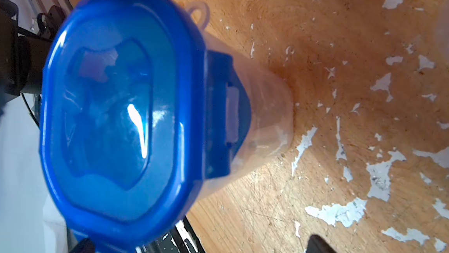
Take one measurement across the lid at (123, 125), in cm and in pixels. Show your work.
True size ≈ 8.3 cm
Opposite edges: (59, 207), (199, 30)
Apparent size = √((199 - 59)² + (207 - 30)²) = 226 px
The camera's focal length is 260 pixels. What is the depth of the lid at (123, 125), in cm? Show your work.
Depth = focal length · true size / apparent size = 260 · 8.3 / 226 = 9.5 cm
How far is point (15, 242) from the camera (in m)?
0.414
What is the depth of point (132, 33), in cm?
9.2
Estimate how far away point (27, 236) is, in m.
0.395
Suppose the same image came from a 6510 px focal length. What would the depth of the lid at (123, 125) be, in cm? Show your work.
Depth = focal length · true size / apparent size = 6510 · 8.3 / 226 = 239.1 cm
